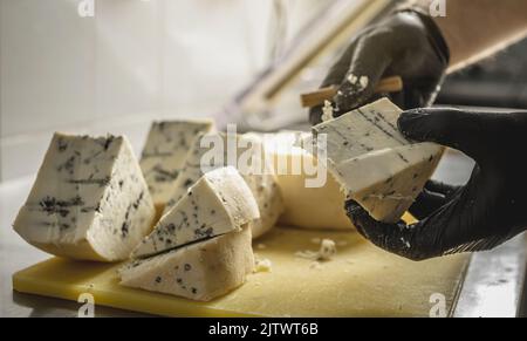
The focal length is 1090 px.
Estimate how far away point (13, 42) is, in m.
1.10
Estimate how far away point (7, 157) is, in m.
1.13
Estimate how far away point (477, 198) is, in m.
0.81
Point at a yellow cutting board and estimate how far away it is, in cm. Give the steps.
Position in the image: (276, 288)
Opposite edges: (13, 285), (463, 274)
Size in pixels = √((463 - 13)² + (285 - 274)²) = 450 px
Actual size ≈ 35.9 cm
Distance = focal length · actual size / size in pixels = 1090 · 35.9 / 450 = 87.0 cm
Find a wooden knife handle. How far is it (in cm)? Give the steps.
Position in the image: (333, 90)
Opposite edges: (300, 100), (402, 82)
Size in pixels = √((402 - 300)² + (100 - 82)²) = 104 px
Actual size ≈ 9.1 cm
Distance = focal length · actual size / size in pixels = 1090 · 9.1 / 104 = 95.4 cm
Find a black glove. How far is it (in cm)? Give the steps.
Position in the image: (390, 59)
Opposite edges: (309, 113), (442, 38)
Size in pixels = √((442 - 309)² + (113 - 38)²) = 153 px
Actual size ≈ 14.0 cm
Distance = focal length · actual size / size in pixels = 1090 · 14.0 / 153 = 99.7 cm
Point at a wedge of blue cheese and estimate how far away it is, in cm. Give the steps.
Position in the image: (88, 200)
Opposite edges: (32, 244), (136, 161)
Size in pixels = √((136 - 32)² + (244 - 161)²) = 133 px
Actual size ≈ 11.0 cm
Distance = focal length · actual size / size in pixels = 1090 · 11.0 / 133 = 90.2 cm
